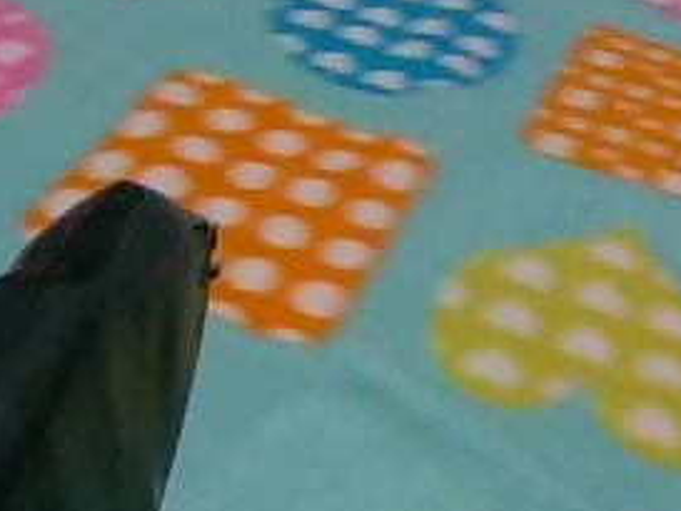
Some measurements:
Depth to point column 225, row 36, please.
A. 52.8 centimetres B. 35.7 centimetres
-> A
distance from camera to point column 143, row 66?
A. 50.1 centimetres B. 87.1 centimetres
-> A
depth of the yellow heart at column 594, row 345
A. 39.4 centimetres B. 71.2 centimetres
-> A
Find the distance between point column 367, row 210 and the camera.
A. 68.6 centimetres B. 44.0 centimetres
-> B
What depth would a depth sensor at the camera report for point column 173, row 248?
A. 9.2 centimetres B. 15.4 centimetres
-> A
